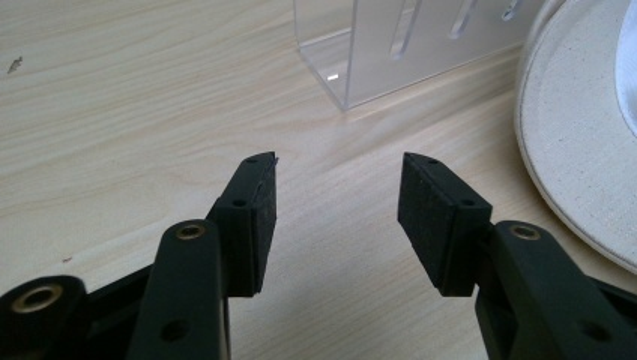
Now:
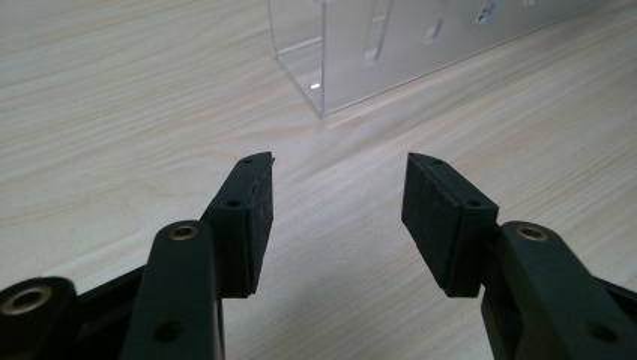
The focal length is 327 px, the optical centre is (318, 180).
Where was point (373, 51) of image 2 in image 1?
[399, 44]
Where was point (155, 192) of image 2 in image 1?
[180, 180]
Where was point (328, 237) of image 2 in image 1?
[351, 229]
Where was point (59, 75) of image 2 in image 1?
[84, 63]
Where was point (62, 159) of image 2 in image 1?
[89, 145]
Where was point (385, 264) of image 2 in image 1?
[407, 257]
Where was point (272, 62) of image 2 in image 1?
[294, 54]
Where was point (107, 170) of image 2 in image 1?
[133, 157]
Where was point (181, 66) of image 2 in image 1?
[203, 56]
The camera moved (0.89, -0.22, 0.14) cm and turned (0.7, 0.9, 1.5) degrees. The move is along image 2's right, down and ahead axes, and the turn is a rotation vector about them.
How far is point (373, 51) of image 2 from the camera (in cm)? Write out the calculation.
In image 1: (399, 44)
Lens distortion: small
Without the rotation = (399, 44) rotated by (-0.7, -0.9, -1.5) degrees = (390, 47)
Parallax in x = 390 − 373 = 17 px
Pixels from centre = 390 − 318 = 72 px
Depth = (focal length × move right − pixels from centre × move ahead) / parallax = (327 × 0.89 − 72 × 0.14) / 17 = (291.03 − 10.08) / 17 = 280.95 / 17 = 16.5 cm
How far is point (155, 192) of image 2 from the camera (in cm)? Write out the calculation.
In image 1: (180, 180)
Lens distortion: small
Without the rotation = (180, 180) rotated by (-0.7, -0.9, -1.5) degrees = (174, 188)
Parallax in x = 174 − 155 = 19 px
Pixels from centre = 174 − 318 = -144 px
Depth = (focal length × move right − pixels from centre × move ahead) / parallax = (327 × 0.89 − (-144) × 0.14) / 19 = (291.03 − (-20.16)) / 19 = 311.19 / 19 = 16.4 cm
